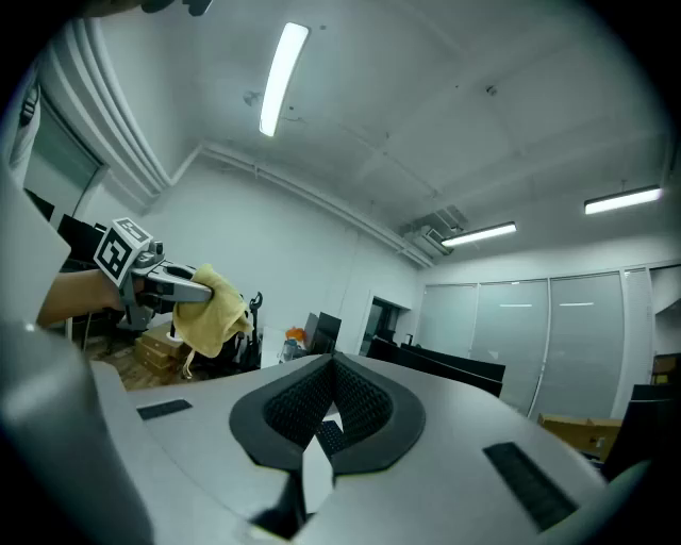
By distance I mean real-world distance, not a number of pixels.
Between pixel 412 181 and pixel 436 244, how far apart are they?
4.358 ft

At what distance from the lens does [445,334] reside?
8.474 ft

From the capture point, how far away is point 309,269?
8.348ft

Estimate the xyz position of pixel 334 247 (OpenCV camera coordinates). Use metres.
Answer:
(-0.078, -0.459, 2.776)

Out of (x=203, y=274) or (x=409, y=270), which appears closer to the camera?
(x=203, y=274)

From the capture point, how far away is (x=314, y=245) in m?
2.618

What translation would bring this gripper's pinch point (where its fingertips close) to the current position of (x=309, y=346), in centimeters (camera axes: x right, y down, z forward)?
(-28.8, 66.4, 138.1)

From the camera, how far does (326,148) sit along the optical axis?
202.3 centimetres

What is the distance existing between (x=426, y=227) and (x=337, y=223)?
1681 mm

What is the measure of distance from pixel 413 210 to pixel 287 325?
312.6cm

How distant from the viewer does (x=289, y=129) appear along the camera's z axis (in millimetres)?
1778

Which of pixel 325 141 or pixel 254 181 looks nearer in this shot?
pixel 325 141

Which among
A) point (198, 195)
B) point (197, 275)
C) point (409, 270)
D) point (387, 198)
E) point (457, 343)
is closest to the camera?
point (197, 275)

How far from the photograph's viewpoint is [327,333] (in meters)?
1.911

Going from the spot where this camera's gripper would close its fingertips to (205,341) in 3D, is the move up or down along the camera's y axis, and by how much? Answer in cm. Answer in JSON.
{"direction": "down", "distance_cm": 5.9}

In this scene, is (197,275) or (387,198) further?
(387,198)

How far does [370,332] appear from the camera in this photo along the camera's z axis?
3490 mm

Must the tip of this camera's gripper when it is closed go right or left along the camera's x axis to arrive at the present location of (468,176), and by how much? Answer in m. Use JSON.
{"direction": "right", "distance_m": 1.992}

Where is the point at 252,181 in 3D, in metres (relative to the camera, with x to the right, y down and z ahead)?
(-1.411, -1.509, 2.229)

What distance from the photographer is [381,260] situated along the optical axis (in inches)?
126.65

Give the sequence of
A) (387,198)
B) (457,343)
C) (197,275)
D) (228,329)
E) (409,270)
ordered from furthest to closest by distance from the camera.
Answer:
(409,270)
(387,198)
(457,343)
(228,329)
(197,275)

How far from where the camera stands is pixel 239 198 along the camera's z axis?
2134 mm

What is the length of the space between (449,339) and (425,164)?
2.977 meters

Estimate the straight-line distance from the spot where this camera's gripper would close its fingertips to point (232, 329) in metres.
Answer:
0.240

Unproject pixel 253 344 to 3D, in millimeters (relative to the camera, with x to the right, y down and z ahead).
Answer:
(-870, 721, 1450)

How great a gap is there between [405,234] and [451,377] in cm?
331.8

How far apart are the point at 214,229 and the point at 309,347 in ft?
6.897
